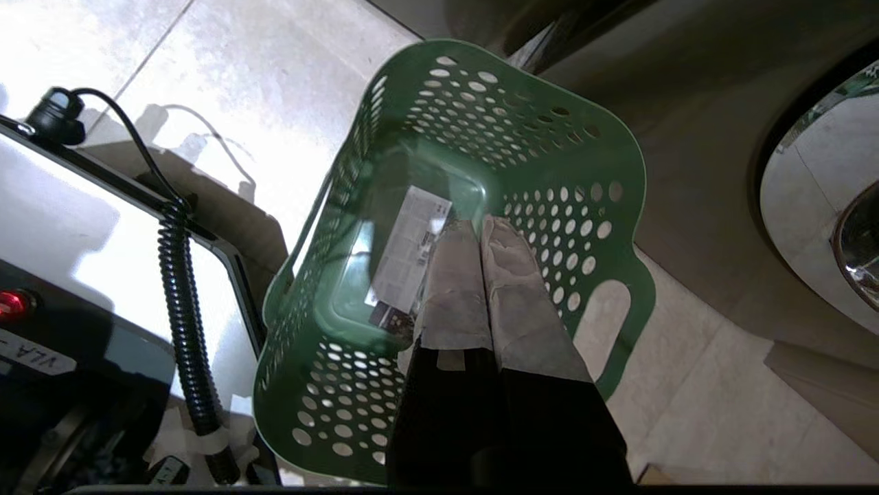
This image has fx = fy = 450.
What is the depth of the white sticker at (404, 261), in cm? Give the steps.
Physical size ≈ 17.3 cm
Endpoints: (388, 304), (431, 193)
Size in the image = √((431 - 388)² + (304 - 193)²) = 119 px
Distance from the camera = focal length · physical size / size in the image = 450 · 17.3 / 119 = 65.4 cm
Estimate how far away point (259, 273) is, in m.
0.61
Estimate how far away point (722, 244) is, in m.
0.52
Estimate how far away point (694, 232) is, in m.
0.55
